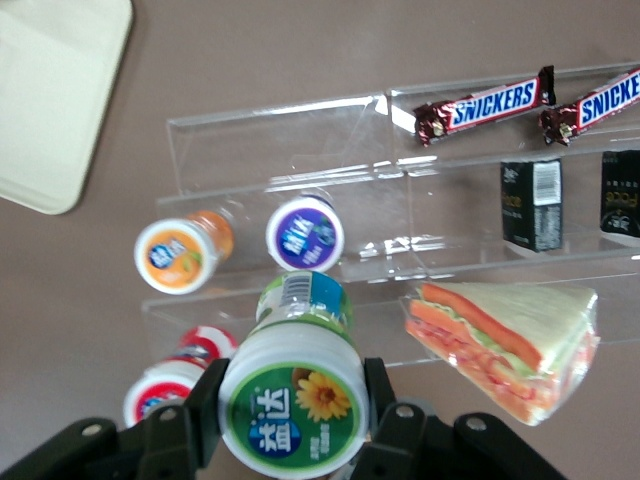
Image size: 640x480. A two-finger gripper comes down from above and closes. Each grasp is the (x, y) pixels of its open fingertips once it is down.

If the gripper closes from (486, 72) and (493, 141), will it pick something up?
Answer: Yes

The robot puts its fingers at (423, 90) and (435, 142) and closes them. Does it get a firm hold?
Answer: No

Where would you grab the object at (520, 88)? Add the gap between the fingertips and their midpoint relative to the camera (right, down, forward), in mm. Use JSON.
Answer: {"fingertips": [[471, 86], [483, 136]], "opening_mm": 54, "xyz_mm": [163, -138, 409]}

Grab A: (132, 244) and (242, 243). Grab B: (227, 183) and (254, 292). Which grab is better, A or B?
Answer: A

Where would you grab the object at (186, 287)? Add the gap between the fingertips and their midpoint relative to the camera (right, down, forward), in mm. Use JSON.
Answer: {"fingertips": [[162, 207], [213, 292]], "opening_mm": 79, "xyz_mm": [-109, 8, 308]}

